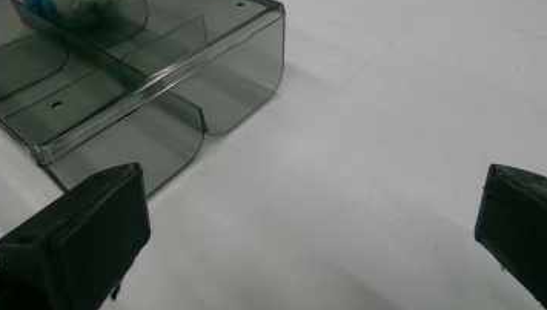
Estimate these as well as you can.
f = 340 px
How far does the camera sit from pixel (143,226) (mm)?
83 millimeters.
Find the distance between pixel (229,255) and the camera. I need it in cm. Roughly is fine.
13 centimeters.
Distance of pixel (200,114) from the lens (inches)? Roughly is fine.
6 inches.
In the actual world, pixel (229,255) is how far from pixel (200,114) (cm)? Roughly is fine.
6 centimeters.
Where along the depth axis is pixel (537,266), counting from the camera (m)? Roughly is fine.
0.07 meters.
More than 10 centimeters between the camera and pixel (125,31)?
Yes.
